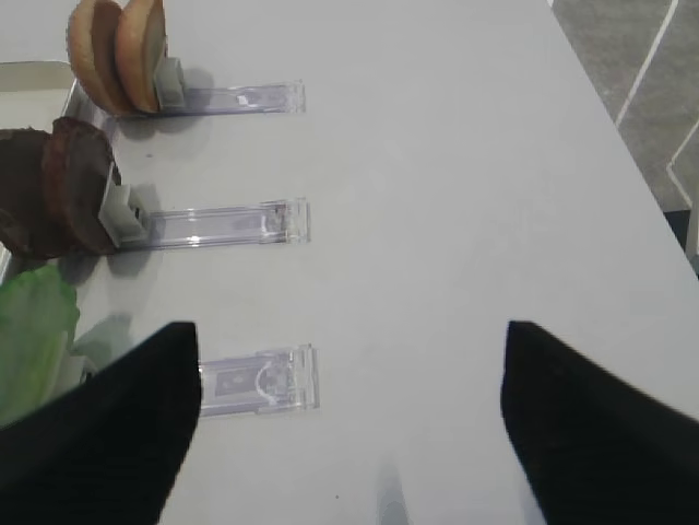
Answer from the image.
Comparing how far the spot at <668, 430> and the spot at <417, 263> are from the camera, the farther is the spot at <417, 263>.
The spot at <116, 376> and the spot at <575, 396> sit about 77 mm from each other.
The spot at <587, 411> is at a depth of 85 mm.
A string stretched from the spot at <587, 411> to the spot at <56, 284> would measure 259 mm.
The depth at the spot at <56, 284> is 267 mm.
